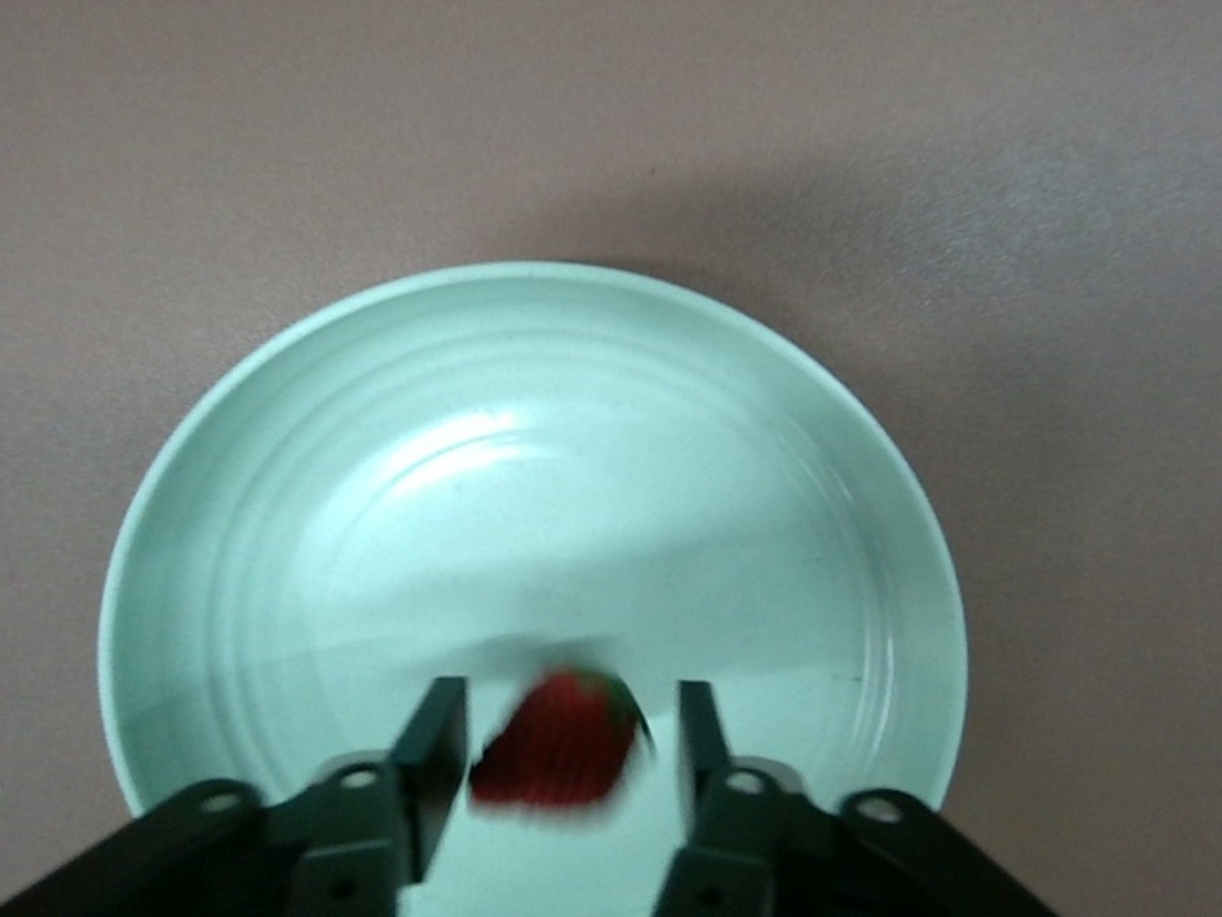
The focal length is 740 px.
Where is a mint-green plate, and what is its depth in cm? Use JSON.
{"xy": [485, 472], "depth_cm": 18.0}
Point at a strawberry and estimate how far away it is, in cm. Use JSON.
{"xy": [558, 755], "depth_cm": 14.2}
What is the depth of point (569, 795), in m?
0.140
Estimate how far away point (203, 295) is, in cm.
17.5
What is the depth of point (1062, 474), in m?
0.188
